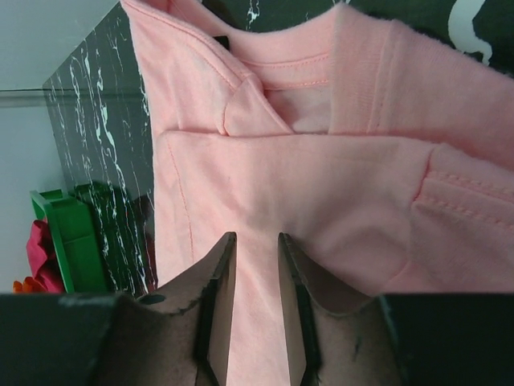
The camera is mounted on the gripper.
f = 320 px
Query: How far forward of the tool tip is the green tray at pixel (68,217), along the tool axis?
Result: 8.2 inches
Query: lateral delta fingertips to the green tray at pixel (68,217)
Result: Left by 11.6 inches
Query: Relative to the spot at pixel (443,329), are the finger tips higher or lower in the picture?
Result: Higher
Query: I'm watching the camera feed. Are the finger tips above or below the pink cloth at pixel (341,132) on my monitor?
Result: Below
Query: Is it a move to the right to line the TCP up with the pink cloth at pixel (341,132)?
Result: Yes
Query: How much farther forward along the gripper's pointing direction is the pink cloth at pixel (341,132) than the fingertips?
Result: 0.2 inches
